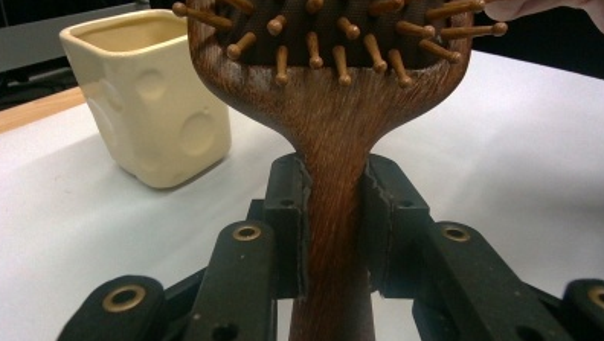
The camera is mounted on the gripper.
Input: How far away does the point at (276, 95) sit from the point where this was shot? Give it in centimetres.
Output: 7.8
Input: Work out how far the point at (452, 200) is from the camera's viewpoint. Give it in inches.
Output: 10.2
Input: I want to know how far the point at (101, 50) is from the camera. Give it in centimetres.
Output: 19.1
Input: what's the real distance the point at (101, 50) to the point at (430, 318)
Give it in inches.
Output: 8.4
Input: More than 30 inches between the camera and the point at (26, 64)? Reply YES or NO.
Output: YES
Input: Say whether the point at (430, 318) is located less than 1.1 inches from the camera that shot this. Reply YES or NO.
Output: NO
